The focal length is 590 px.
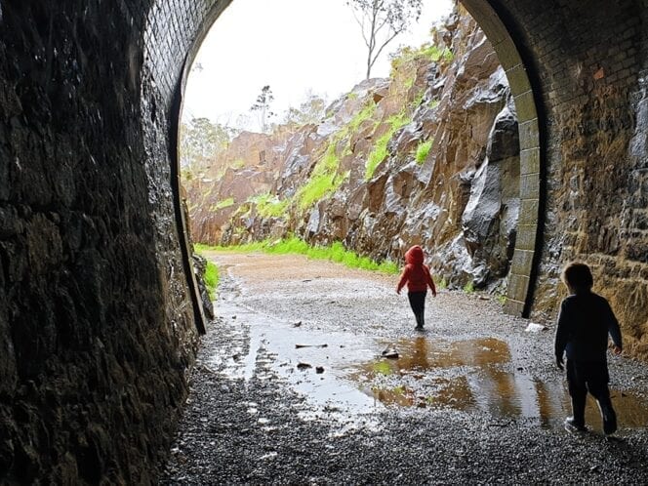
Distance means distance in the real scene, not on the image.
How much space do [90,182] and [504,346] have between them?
528cm

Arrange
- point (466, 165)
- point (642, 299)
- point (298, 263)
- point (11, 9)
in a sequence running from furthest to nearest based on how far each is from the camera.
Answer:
point (298, 263) → point (466, 165) → point (642, 299) → point (11, 9)

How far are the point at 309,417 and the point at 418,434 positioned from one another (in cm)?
88

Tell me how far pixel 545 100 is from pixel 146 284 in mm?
6640

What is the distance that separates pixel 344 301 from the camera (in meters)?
11.2

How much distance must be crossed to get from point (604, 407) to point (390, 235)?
46.2 feet

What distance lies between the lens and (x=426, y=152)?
1724cm

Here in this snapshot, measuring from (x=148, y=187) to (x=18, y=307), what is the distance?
10.7 ft

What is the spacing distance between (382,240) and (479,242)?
22.9 feet

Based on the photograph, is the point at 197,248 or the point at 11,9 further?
the point at 197,248

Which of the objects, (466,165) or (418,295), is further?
(466,165)

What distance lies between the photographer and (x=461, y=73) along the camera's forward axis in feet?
46.2

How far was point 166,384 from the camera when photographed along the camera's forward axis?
4217 millimetres

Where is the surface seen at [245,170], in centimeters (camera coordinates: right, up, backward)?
(-649, 608, -5023)

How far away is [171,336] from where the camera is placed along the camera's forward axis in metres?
4.93

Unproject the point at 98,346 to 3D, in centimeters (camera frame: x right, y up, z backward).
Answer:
(-105, -49, -288)

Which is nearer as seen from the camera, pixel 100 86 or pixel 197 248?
pixel 100 86

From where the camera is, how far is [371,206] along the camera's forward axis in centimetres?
2000

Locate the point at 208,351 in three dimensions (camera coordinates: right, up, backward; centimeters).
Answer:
(-130, -123, -685)

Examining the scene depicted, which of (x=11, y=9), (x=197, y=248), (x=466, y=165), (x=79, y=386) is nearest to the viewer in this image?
(x=11, y=9)

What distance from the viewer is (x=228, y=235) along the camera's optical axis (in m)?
41.6

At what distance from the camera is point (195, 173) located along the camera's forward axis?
63.5 meters

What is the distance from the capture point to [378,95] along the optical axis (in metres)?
28.5
